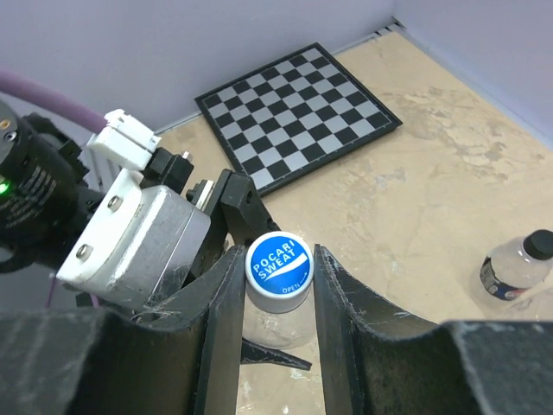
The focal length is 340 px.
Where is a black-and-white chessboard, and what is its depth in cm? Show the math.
Pixel: (298, 112)
Endpoints: (223, 150), (358, 82)
Span in the image = √((358 − 223)² + (150 − 82)²) = 151 px
Real span ≈ 31.1 cm
Distance from the camera = focal length × real span / span in the image = 340 × 31.1 / 151 = 70.0 cm
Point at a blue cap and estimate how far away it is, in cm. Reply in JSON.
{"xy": [279, 258], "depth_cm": 12.7}
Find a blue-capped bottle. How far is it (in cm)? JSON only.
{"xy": [279, 304], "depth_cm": 11.6}
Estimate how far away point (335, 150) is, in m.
0.62
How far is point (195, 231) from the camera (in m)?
0.13
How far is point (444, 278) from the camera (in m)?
0.50
